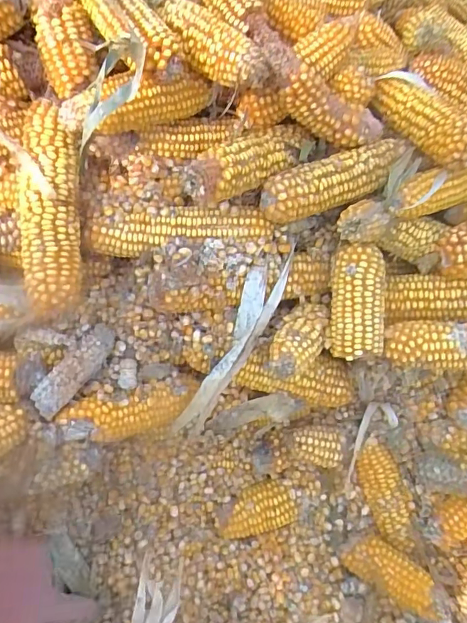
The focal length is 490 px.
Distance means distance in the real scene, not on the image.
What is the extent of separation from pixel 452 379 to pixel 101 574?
15.77 inches

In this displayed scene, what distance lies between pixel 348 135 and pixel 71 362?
33.7 cm

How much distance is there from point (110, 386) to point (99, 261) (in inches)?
4.91

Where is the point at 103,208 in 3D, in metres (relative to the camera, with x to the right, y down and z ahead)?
(-0.118, -0.094, 0.449)

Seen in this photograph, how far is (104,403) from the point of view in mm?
461

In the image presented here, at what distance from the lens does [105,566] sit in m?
0.49

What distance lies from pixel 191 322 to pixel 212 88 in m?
0.23

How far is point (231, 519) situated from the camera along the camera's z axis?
0.51 metres

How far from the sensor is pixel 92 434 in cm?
45.9

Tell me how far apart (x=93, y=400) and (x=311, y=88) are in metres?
0.34

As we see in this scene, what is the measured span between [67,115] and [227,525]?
0.42 m

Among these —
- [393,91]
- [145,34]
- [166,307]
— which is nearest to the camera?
[145,34]

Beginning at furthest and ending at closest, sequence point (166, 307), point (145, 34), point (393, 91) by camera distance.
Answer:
point (393, 91)
point (166, 307)
point (145, 34)

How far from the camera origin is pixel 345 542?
0.50 meters

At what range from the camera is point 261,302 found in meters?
0.46

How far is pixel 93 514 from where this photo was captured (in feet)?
1.66

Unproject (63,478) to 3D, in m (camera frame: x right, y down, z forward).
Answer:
(-0.163, 0.159, 0.470)

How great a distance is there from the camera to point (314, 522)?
0.52 metres

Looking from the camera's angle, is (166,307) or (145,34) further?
(166,307)

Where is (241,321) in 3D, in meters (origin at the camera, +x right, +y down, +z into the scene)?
(0.007, 0.010, 0.464)

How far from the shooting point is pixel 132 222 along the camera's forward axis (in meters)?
0.45

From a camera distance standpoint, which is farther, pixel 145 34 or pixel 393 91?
pixel 393 91

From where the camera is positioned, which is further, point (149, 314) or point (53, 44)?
point (149, 314)
